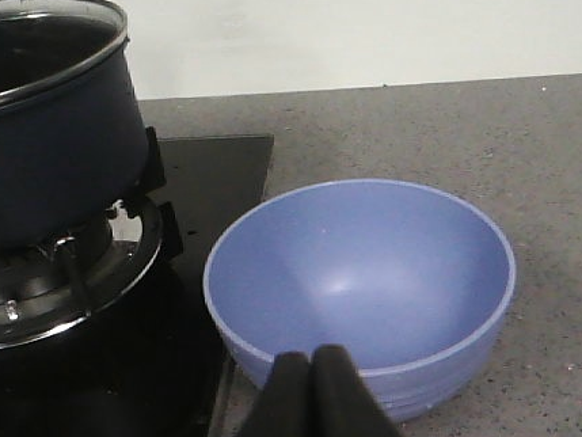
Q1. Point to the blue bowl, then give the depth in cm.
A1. (361, 274), 40 centimeters

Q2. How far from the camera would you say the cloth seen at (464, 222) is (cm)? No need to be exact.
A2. This photo doesn't show any cloth.

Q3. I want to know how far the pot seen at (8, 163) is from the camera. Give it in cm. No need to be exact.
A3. approximately 35 centimeters

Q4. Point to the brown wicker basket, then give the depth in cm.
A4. I can't see the brown wicker basket here.

